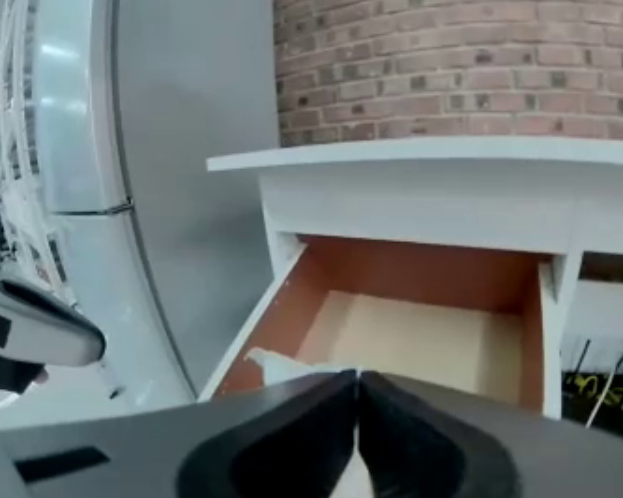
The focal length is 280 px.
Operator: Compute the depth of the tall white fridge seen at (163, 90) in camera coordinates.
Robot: About 50.1 centimetres.
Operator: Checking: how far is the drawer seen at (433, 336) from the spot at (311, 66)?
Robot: Estimated: 83.0 centimetres.
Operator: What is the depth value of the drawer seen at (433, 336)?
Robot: Close to 32.3 centimetres.
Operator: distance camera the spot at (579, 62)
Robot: The spot at (579, 62) sits about 40.8 centimetres away.
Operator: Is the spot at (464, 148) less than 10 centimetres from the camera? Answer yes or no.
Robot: no
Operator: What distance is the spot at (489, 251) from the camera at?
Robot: Maybe 25.7 centimetres.
